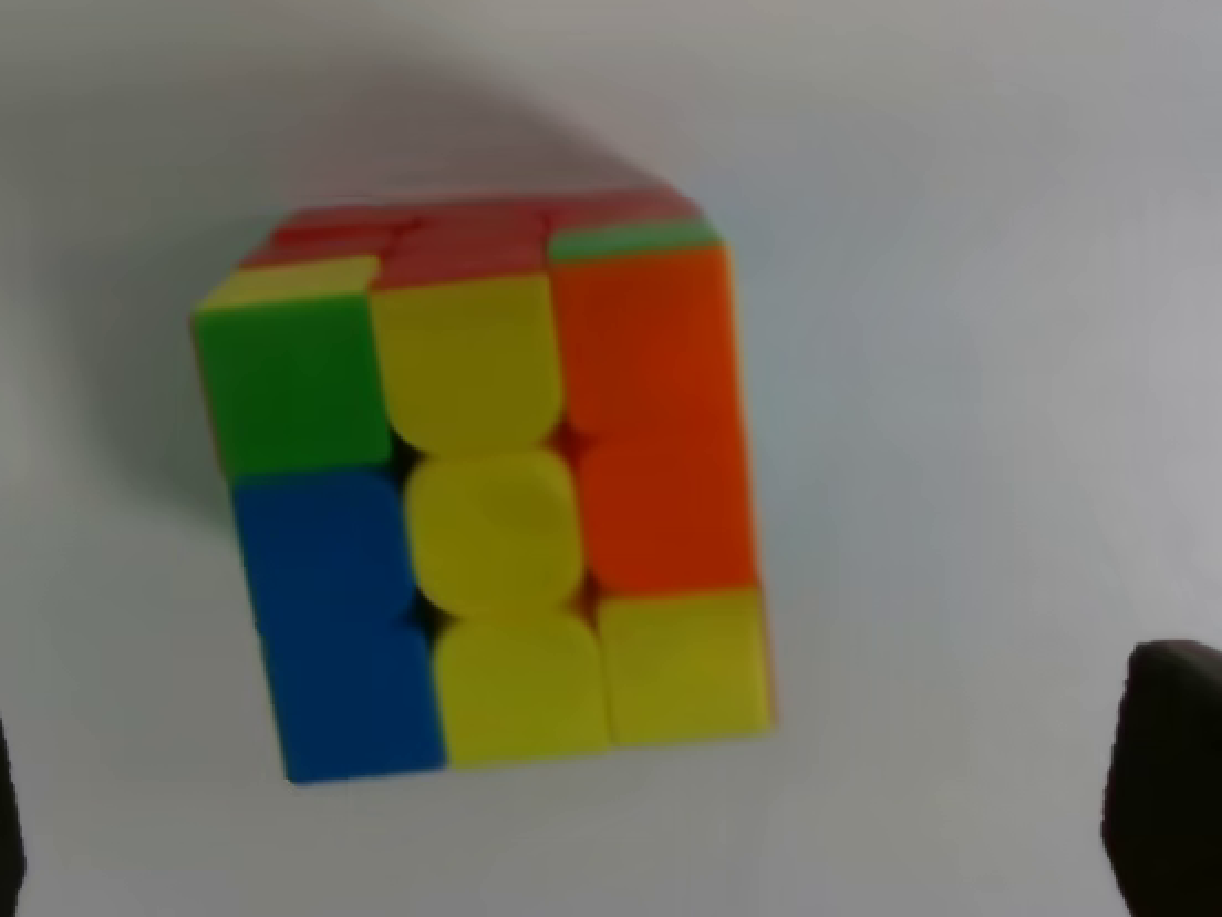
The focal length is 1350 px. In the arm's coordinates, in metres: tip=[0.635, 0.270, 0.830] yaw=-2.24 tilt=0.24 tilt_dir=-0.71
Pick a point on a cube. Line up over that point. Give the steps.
Cube: at (492, 514)
Where the gripper would land: (551, 663)
Gap right in the image: about -0.006 m
Gap up in the image: about 0.017 m
Image right, in the arm's axes = (cos(yaw), sin(yaw)) = (cos(-2.24), sin(-2.24)) = (-0.620, -0.784)
Image up, in the arm's axes = (-sin(yaw), cos(yaw)) = (0.784, -0.620)
Move = gap right * image right + gap up * image up = -0.006 * (-0.620, -0.784) + 0.017 * (0.784, -0.620) = (0.017, -0.006) m
New position = tip + move = (0.635, 0.270) + (0.017, -0.006) = (0.652, 0.264) m
Distance to move = sqrt(0.017^2 + (-0.006)^2) = 0.018 m
Lined up already (within 0.02 m)? 0.018 < 0.02, so yes
